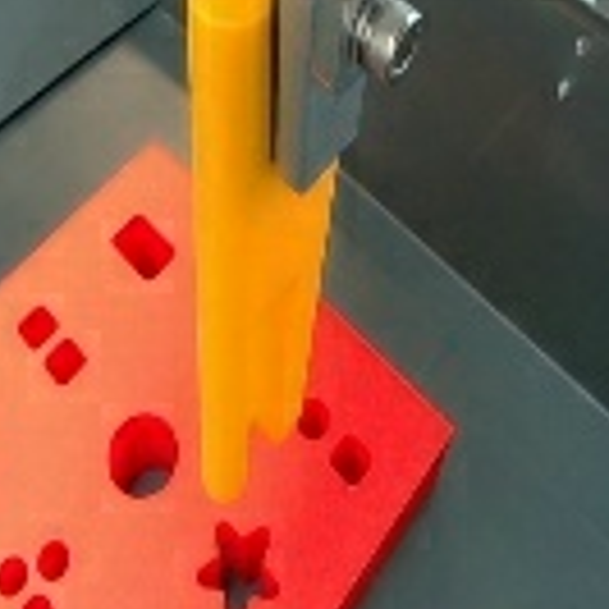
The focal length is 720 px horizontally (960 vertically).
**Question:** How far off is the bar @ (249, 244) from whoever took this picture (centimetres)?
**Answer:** 16.1cm

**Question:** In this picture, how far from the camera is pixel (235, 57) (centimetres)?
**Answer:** 12.3cm

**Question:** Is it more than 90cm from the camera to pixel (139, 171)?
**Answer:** No

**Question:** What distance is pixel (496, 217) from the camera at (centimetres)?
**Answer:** 44.5cm

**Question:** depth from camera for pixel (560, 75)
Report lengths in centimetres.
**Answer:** 39.3cm

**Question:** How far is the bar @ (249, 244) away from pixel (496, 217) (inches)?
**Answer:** 12.3in

